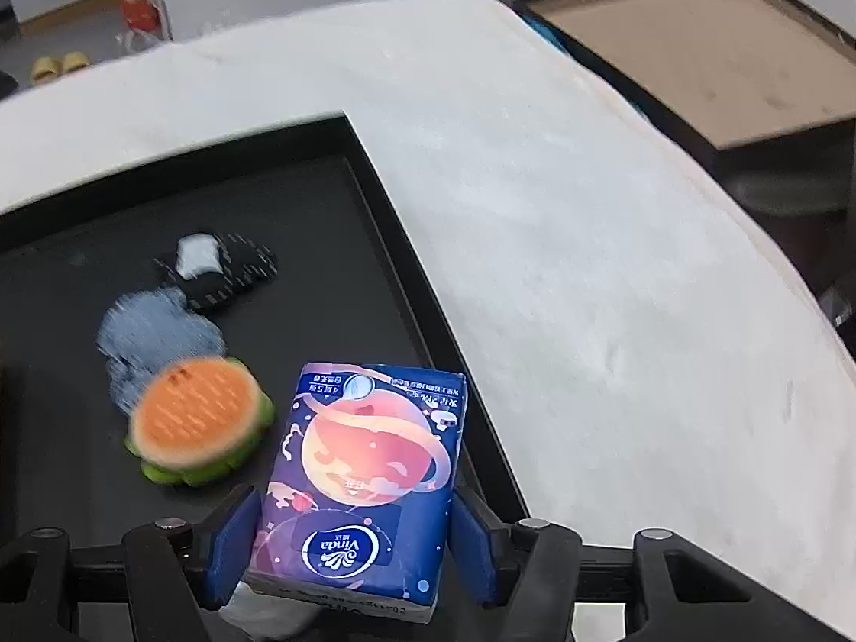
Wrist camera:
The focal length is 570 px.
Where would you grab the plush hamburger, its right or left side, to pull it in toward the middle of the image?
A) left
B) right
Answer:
B) right
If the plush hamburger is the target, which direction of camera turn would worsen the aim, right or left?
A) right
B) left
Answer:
A) right
